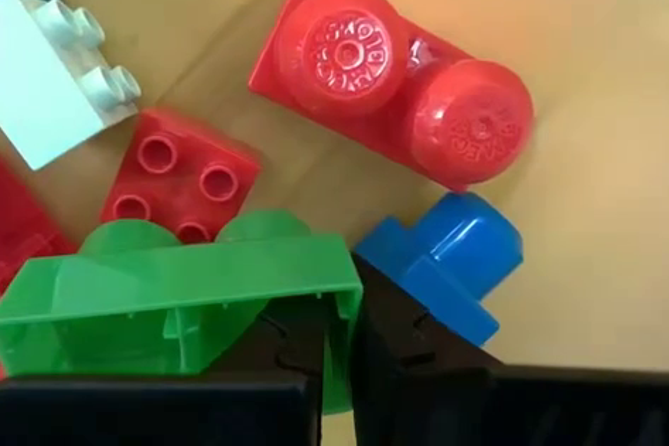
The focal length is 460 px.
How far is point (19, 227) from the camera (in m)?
0.118
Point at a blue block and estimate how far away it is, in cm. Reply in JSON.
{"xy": [446, 255], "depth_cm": 11.4}
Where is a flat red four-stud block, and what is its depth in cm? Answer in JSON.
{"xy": [178, 179], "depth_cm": 11.4}
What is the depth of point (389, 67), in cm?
9.2
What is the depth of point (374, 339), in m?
0.068
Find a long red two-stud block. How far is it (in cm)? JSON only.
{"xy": [392, 78], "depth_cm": 9.4}
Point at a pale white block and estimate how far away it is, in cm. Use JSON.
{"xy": [37, 71], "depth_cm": 9.1}
